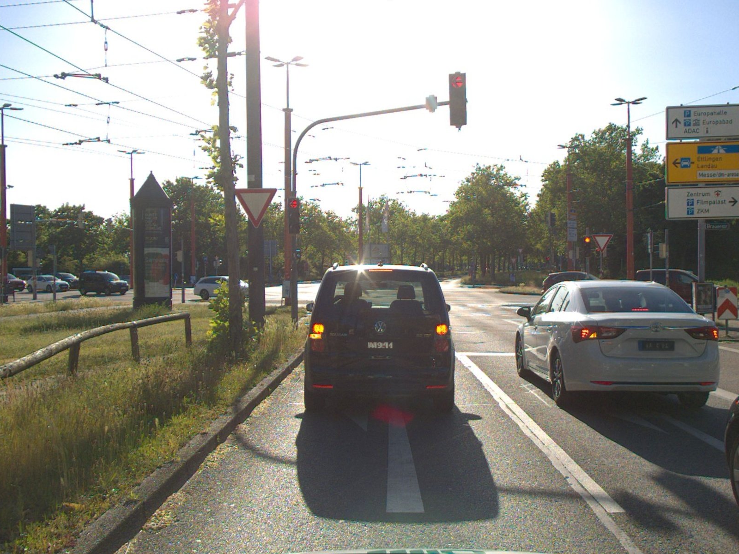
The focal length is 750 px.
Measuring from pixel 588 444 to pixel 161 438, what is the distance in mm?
3780

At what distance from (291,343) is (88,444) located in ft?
25.8

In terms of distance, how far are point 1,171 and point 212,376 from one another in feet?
156

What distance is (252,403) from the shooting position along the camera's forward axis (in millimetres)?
8254

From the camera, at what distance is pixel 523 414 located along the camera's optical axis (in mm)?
8289

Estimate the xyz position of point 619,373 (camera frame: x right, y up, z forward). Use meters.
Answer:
(2.71, -0.99, 8.03)

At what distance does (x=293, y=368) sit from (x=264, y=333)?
6.76 feet

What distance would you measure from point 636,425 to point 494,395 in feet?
7.20

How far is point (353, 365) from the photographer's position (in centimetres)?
799

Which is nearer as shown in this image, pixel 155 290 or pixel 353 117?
pixel 353 117

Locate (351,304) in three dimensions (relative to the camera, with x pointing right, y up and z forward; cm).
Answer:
(-23, -34, 975)

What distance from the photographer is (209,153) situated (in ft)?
39.6

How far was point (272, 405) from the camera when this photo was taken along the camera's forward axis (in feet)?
28.9

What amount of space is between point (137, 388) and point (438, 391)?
3.14 metres

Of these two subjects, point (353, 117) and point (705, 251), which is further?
point (705, 251)

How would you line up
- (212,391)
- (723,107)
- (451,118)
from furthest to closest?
(723,107), (451,118), (212,391)

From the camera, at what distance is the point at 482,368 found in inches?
486

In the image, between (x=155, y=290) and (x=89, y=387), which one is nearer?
(x=89, y=387)

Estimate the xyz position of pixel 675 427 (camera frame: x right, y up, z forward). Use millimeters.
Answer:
(3134, -1471, 7570)

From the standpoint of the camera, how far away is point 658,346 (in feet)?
26.6

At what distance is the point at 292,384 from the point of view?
415 inches

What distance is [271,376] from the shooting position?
34.1 feet

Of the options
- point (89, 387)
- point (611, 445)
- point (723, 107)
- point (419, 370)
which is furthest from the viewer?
point (723, 107)
